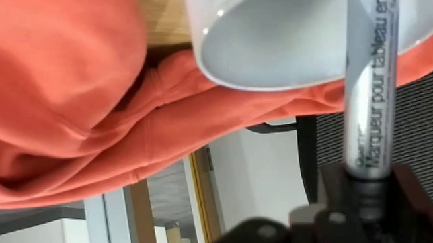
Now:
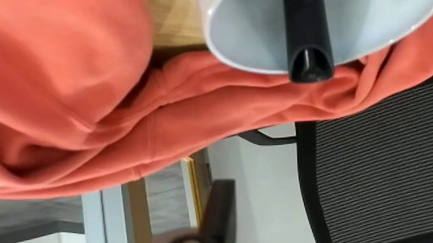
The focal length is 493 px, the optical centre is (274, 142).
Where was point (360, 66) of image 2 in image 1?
hidden
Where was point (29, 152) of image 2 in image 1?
[22, 162]
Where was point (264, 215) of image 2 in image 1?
[265, 198]
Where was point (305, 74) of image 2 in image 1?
moved
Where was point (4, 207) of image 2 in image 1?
hidden
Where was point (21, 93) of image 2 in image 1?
[10, 104]
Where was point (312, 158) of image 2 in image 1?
[313, 145]
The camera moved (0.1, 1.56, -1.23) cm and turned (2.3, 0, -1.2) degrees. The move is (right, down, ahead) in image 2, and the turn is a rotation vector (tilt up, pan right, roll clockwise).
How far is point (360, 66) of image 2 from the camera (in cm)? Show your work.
Match in image 1: hidden, so can't triangulate
Depth ≈ 46.8 cm
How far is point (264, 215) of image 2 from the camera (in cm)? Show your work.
Match in image 1: (265, 198)
Lens distortion: small
Without the rotation = (265, 198) rotated by (-2.3, 0, 1.2) degrees = (264, 218)
Parallax in y = 218 − 215 = 3 px, too small to triangulate
Depth ≈ 268.4 cm
